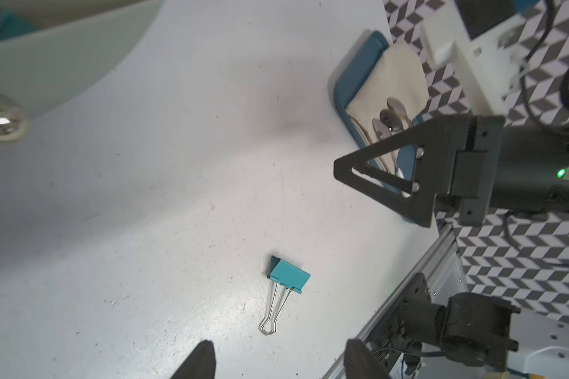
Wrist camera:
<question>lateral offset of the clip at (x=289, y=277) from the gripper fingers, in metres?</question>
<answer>right: 0.025 m</answer>
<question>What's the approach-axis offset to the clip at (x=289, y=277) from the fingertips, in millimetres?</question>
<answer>~159 mm</answer>
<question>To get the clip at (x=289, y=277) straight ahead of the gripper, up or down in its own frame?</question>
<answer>down</answer>
